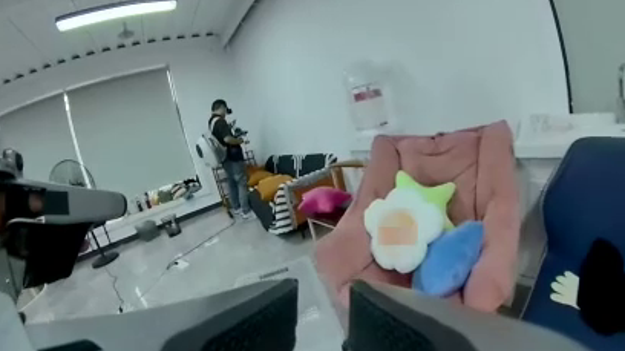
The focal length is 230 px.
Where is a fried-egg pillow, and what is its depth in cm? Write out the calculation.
Pixel: (403, 223)
Edges: (375, 260), (422, 197)
Size in the image = sqrt((422 - 375)^2 + (260 - 197)^2) = 79 px
Physical size ≈ 27.7 cm
Depth = focal length * physical size / size in the image = 230 * 27.7 / 79 = 80.6 cm
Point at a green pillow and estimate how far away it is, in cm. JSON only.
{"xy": [437, 195], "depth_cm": 86.6}
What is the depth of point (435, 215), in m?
0.693
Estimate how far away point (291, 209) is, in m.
1.934
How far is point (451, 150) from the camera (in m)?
0.918
